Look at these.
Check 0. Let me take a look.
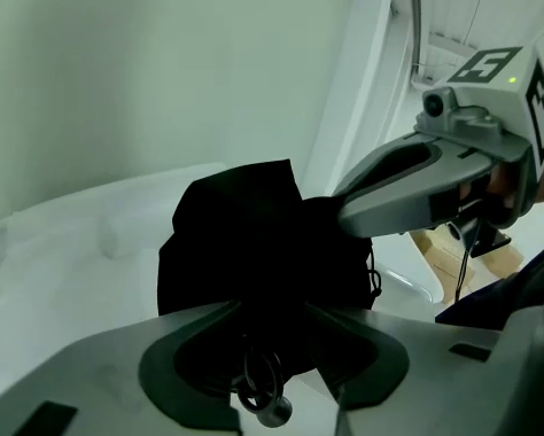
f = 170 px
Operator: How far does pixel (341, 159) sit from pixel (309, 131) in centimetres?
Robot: Roughly 28.9 cm
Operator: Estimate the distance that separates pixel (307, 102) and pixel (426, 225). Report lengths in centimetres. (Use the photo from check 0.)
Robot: Roughly 89.7 cm
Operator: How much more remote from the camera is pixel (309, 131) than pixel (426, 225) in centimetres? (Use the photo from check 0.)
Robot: Roughly 82.1 cm
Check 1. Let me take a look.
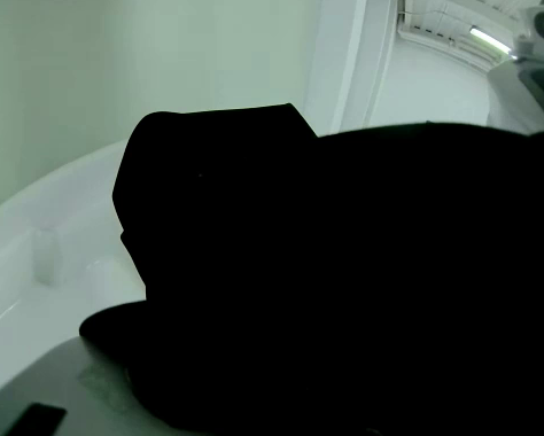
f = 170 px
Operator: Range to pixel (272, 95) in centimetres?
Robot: Roughly 61.0 cm
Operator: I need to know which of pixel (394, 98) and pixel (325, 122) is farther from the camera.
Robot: Pixel (394, 98)
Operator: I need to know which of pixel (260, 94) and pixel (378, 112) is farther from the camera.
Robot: Pixel (378, 112)
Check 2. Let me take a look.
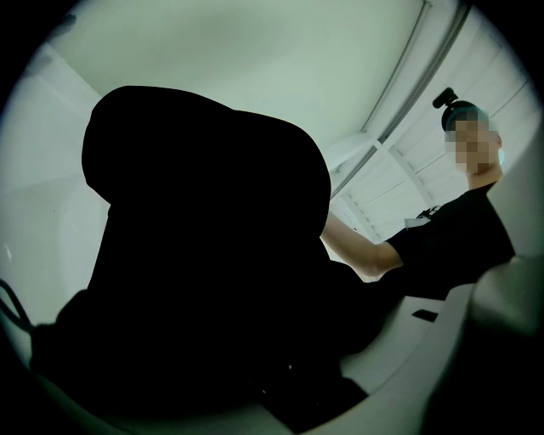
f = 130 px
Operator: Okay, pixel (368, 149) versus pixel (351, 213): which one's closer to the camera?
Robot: Pixel (368, 149)
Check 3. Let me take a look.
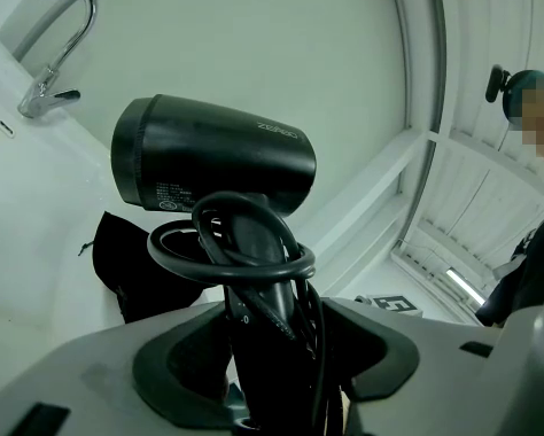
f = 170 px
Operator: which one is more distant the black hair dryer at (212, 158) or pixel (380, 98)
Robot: Pixel (380, 98)
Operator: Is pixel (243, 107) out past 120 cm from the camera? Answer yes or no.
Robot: No
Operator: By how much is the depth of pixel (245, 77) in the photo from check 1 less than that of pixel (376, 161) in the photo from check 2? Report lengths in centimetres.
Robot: 102.0 cm
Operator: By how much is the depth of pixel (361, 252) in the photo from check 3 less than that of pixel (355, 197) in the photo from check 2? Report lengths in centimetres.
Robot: 61.7 cm
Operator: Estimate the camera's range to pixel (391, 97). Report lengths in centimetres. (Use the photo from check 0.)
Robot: Roughly 130.3 cm
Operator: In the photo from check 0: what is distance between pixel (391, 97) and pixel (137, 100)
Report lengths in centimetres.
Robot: Roughly 203.4 cm
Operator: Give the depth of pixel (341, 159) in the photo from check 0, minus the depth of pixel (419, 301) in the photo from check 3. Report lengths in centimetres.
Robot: -160.5 cm
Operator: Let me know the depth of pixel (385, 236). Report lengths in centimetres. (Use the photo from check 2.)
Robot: Roughly 223.0 cm
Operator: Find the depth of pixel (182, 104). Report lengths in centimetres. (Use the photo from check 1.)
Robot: Roughly 35.1 cm
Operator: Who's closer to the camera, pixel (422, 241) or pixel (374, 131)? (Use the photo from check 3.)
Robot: Pixel (374, 131)
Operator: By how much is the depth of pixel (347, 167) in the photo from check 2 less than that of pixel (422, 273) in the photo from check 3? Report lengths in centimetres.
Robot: 83.9 cm
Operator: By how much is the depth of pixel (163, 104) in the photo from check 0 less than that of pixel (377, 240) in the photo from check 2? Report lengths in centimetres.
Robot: 213.2 cm
